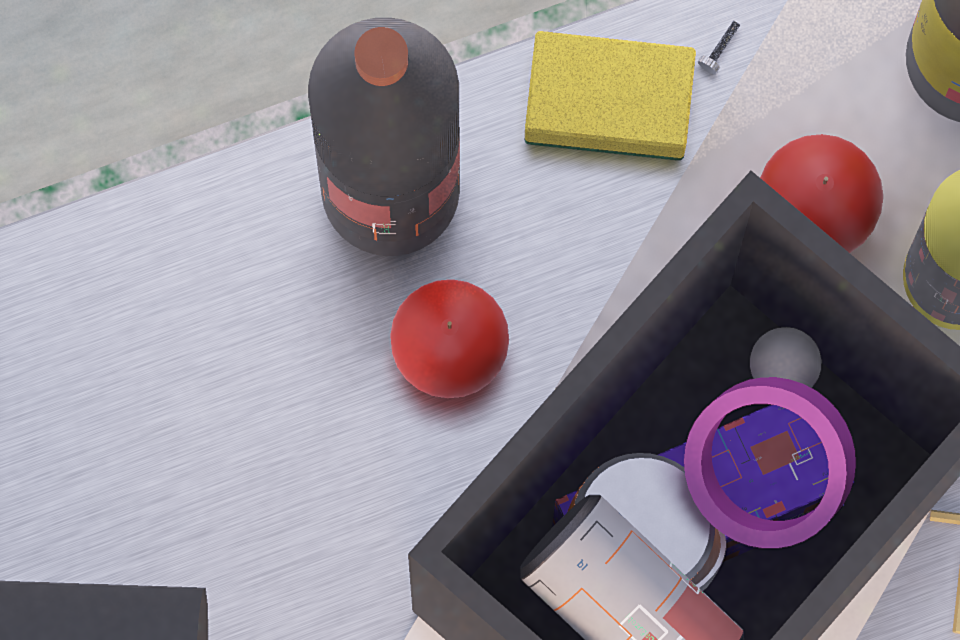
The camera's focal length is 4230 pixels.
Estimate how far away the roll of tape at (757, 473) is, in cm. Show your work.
Physical span ~ 10.0 cm
Endpoints: (710, 522), (829, 402)
Span in the image = sqrt((829 - 710)**2 + (522 - 402)**2) = 169 px
Distance from the camera = focal length * physical span / span in the image = 4230 * 10.0 / 169 = 250.3 cm
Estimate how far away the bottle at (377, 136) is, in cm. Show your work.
Physical span ~ 8.7 cm
Endpoints: (313, 136), (459, 136)
Span in the image = 459 - 313 = 146 px
Distance from the camera = focal length * physical span / span in the image = 4230 * 8.7 / 146 = 252.1 cm
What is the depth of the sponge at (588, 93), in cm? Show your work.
Physical span ~ 10.2 cm
Endpoints: (529, 87), (690, 104)
Span in the image = sqrt((690 - 529)**2 + (104 - 87)**2) = 162 px
Distance from the camera = focal length * physical span / span in the image = 4230 * 10.2 / 162 = 266.3 cm
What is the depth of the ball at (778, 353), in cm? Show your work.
Physical span ~ 4.1 cm
Endpoints: (753, 350), (820, 360)
Span in the image = sqrt((820 - 753)**2 + (360 - 350)**2) = 68 px
Distance from the camera = focal length * physical span / span in the image = 4230 * 4.1 / 68 = 255.0 cm
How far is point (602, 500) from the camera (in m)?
2.41
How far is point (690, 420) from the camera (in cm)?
264.1
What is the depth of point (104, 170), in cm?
352.1
